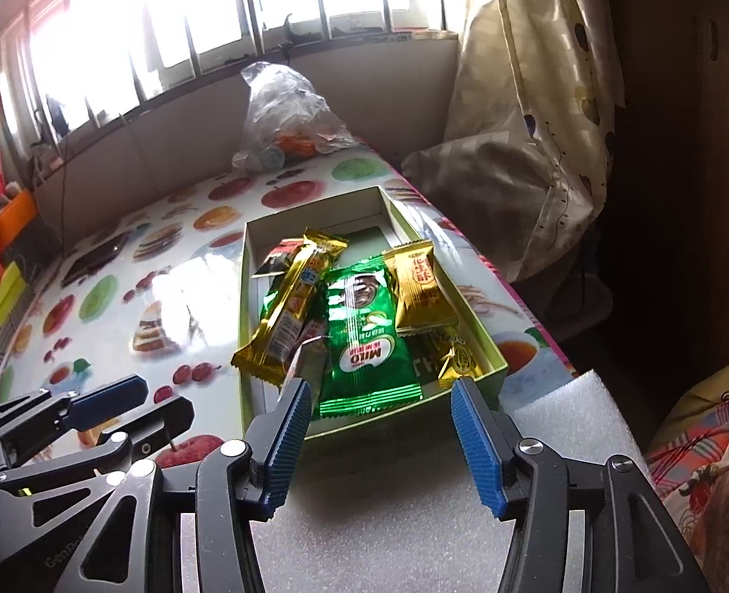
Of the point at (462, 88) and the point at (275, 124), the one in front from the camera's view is the point at (275, 124).
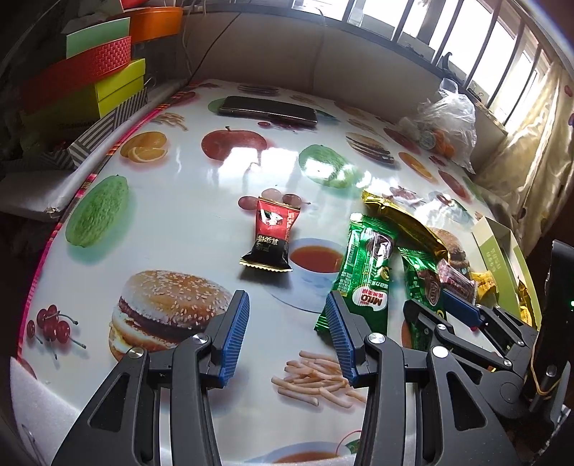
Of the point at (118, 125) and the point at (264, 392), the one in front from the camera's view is the point at (264, 392).
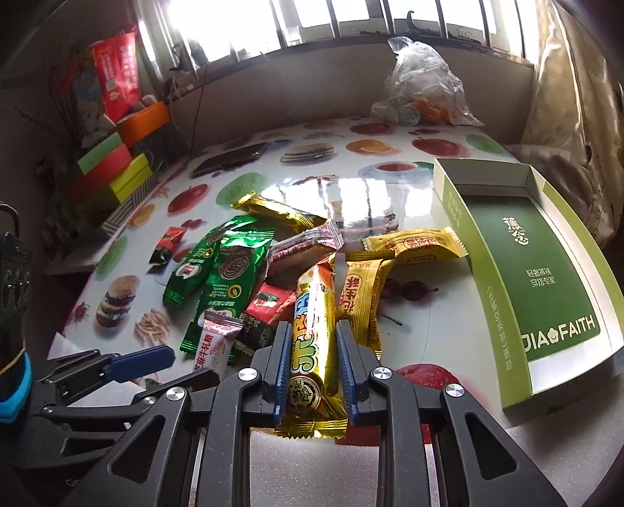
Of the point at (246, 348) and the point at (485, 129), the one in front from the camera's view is the point at (246, 348).
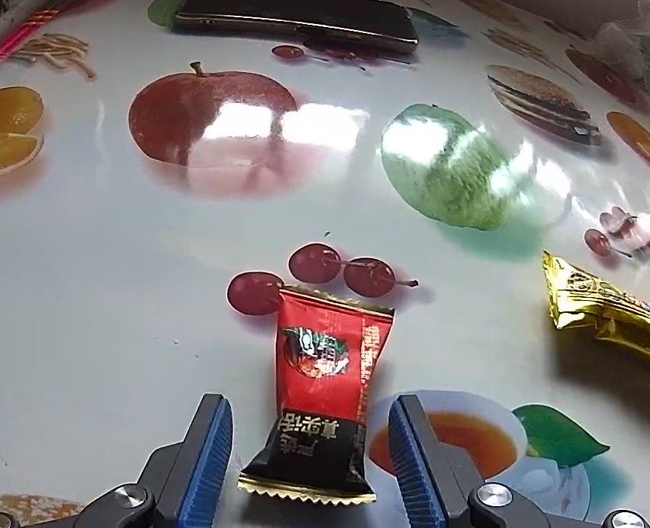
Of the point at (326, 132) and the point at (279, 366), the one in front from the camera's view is the point at (279, 366).
